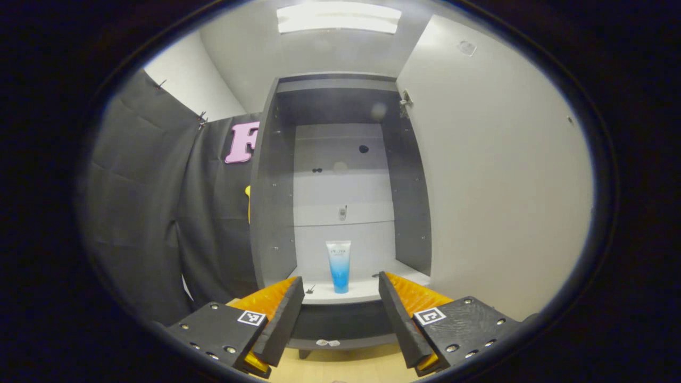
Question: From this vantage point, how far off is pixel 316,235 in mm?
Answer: ~621 mm

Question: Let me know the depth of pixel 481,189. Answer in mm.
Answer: ~190 mm

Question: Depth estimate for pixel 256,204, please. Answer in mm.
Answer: ~313 mm

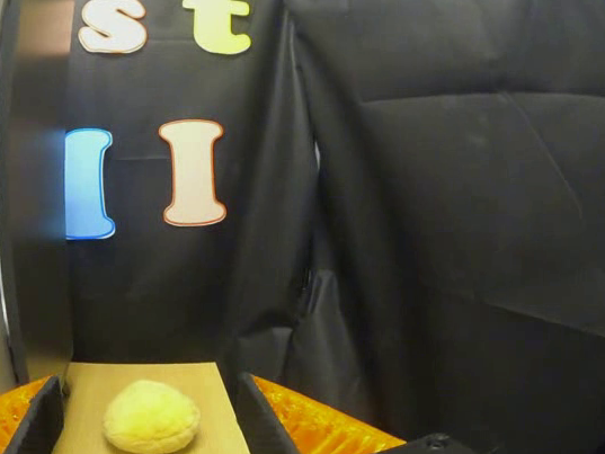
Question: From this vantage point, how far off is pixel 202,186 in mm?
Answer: ~888 mm

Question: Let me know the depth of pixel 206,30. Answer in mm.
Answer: ~885 mm

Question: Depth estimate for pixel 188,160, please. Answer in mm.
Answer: ~866 mm

